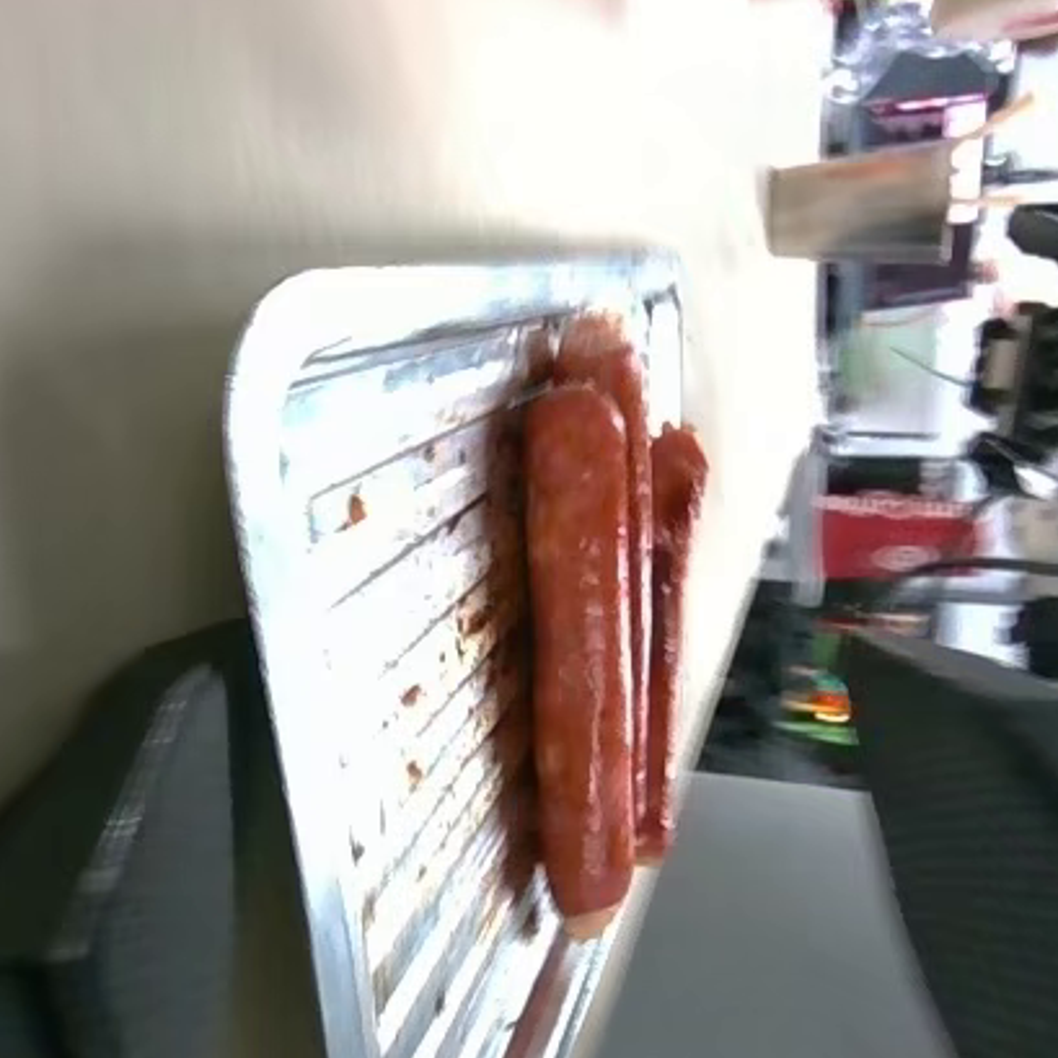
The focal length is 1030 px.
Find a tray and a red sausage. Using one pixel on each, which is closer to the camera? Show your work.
Tray: pixel (376, 376), depth ≈ 12.0 cm
Red sausage: pixel (575, 433), depth ≈ 15.4 cm
Comparison: 12.0 < 15.4
Closer: tray
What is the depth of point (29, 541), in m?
0.079
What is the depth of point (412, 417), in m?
0.129
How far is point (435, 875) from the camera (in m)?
0.147
